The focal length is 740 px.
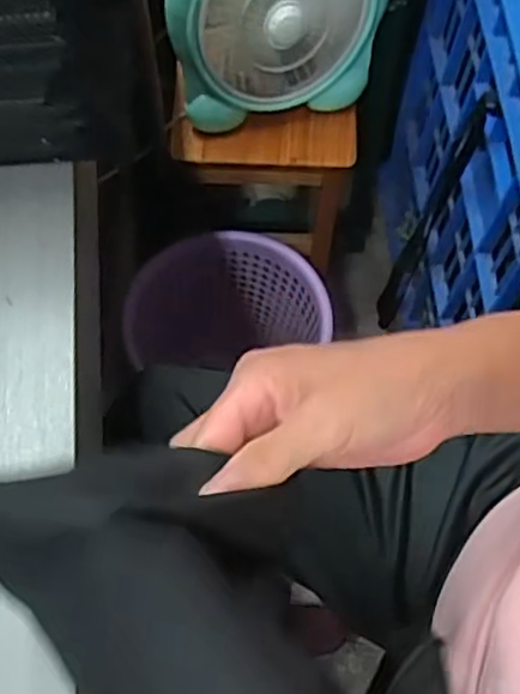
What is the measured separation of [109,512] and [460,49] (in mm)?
879

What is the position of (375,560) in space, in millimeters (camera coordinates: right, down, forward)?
(80, 153, 512)

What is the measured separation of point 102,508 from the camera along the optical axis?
10.49 inches

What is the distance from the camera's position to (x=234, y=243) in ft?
3.446

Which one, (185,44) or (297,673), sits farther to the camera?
(185,44)

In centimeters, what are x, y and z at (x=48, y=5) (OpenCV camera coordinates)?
(-11.4, -17.4, 41.4)

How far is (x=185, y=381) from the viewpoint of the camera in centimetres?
57.8

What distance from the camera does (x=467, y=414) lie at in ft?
1.122

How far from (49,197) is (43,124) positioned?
5.8cm

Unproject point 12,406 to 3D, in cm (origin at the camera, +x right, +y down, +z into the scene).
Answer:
(-15.3, 3.8, 43.9)

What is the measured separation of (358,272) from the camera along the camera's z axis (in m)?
1.419

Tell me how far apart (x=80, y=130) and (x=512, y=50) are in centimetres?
52.6

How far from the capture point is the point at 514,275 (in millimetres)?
826

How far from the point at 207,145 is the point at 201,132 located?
0.023 m

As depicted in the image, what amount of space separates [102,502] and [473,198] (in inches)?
29.60

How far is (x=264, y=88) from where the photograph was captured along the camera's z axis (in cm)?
93.6

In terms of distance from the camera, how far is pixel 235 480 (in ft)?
0.992

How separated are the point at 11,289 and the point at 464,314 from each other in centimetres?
66.3

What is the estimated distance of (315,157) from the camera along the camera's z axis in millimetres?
956
